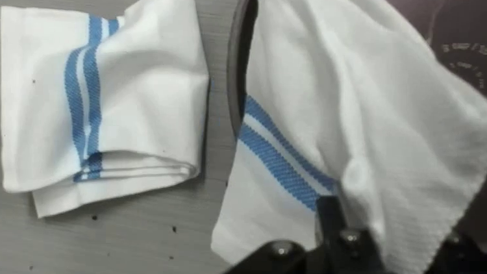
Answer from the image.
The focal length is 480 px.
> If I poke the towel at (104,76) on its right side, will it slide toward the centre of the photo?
no
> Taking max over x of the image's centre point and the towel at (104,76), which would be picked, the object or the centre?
the centre
